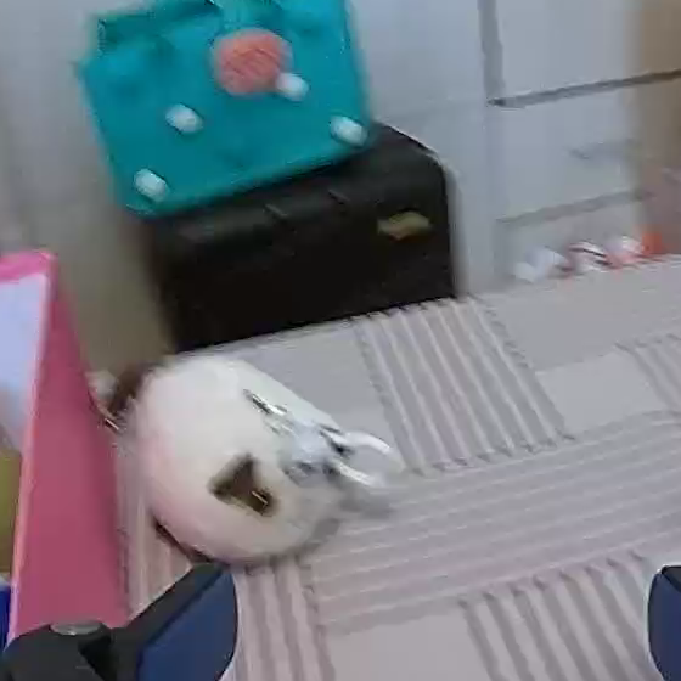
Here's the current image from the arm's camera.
I'd like to know the width of the round white plush toy. I need it in mm. Digits only.
91
How far does the camera sit from the teal bag (mm)? Digits only.
856
Which sits in front relative to the camera, the black suitcase or the round white plush toy?
round white plush toy
